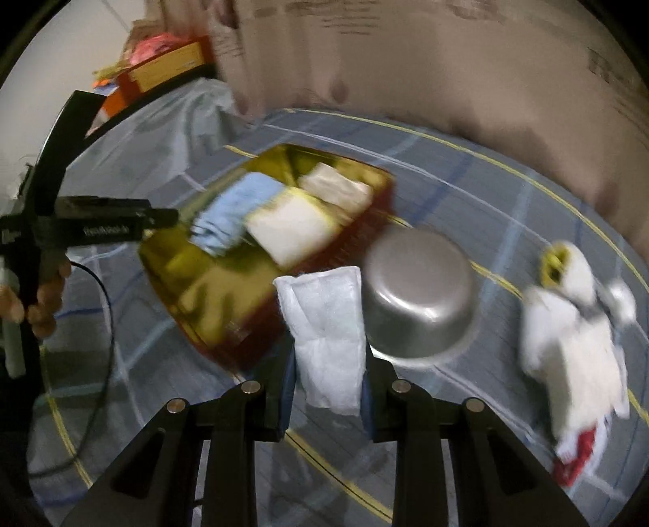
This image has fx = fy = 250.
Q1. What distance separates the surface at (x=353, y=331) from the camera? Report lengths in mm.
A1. It's 98 mm away.

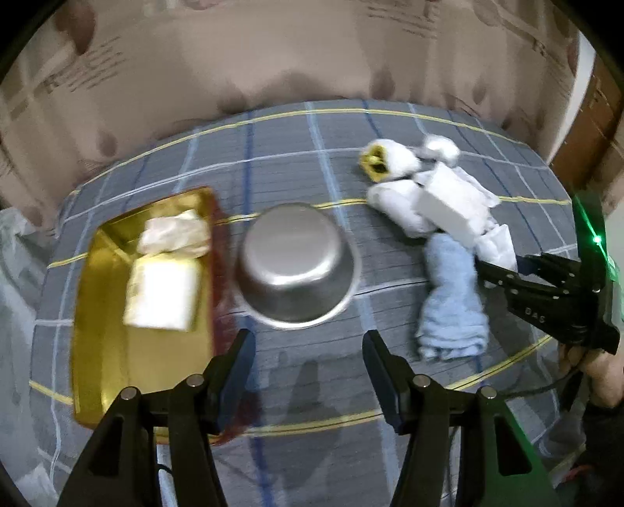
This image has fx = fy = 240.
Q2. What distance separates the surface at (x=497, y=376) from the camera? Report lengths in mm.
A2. It's 162 mm away.

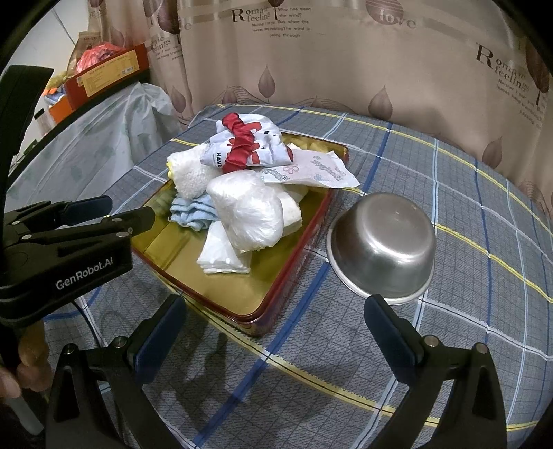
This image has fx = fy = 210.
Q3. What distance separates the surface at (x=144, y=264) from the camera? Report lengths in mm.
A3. It's 214 mm away.

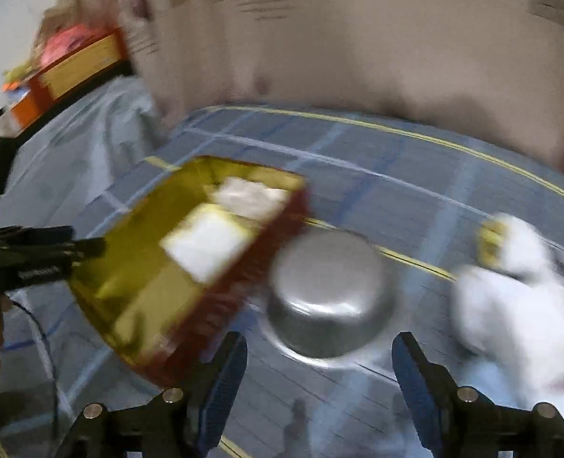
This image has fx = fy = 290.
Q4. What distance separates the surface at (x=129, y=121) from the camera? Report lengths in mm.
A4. It's 806 mm away.

